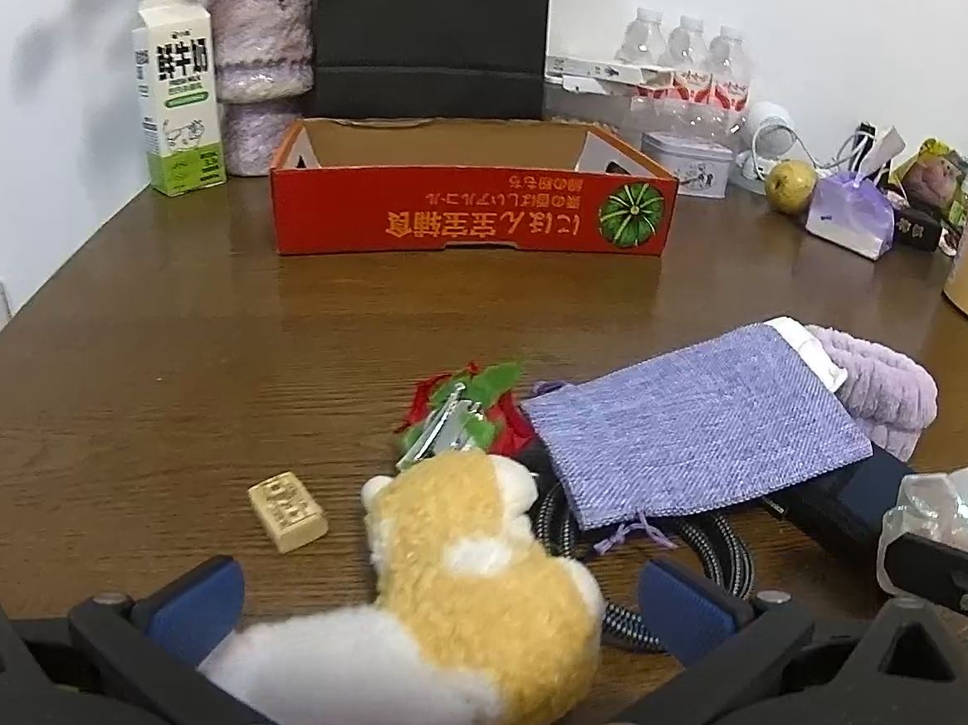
Does the small beige block @ column 286, row 508 measure wider than 50 mm across?
A. Yes
B. No
Answer: B
Not the pixel distance, the real one: how far is the small beige block @ column 286, row 508 from the flower vase @ column 258, row 17?
A. 295 mm
B. 567 mm
Answer: B
